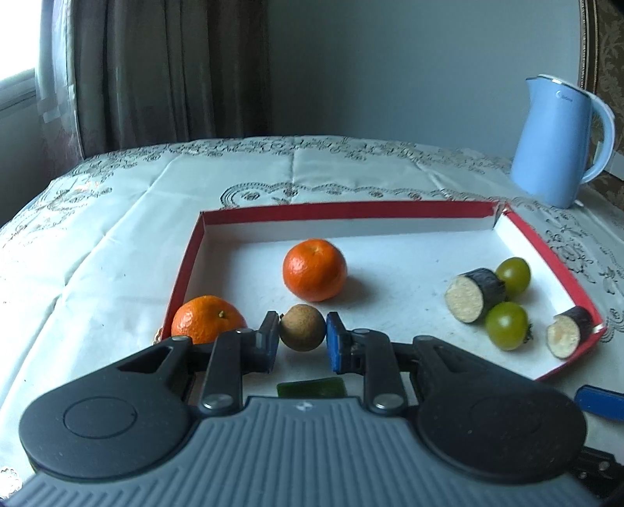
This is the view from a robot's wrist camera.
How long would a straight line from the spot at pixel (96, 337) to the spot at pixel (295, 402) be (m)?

Approximately 0.184 m.

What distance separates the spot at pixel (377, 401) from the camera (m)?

Approximately 0.061 m.

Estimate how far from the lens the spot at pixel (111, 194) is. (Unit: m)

Approximately 0.350 m.

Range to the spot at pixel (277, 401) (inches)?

Approximately 2.4 in.

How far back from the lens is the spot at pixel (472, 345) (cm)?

Approximately 17.2 cm.

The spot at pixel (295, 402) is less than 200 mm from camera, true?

Yes.

